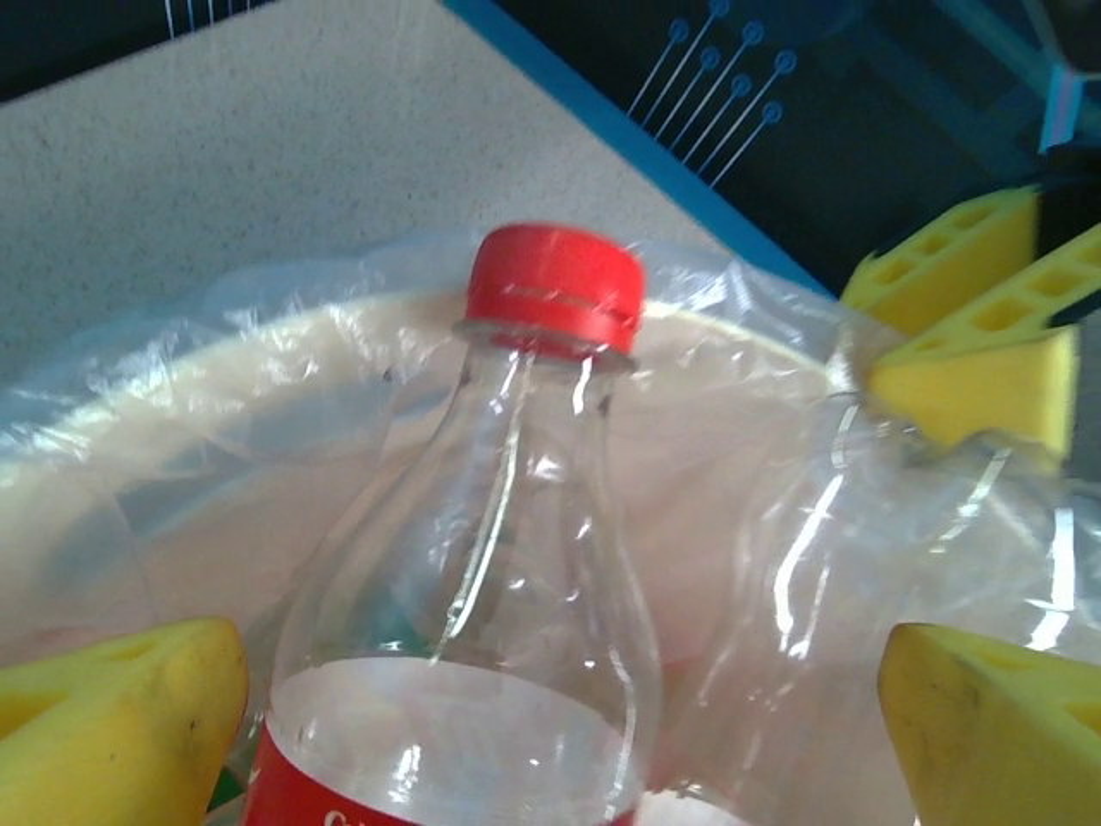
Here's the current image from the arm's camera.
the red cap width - 1.7 centimetres
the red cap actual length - 2.9 centimetres
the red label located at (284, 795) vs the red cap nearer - the red label
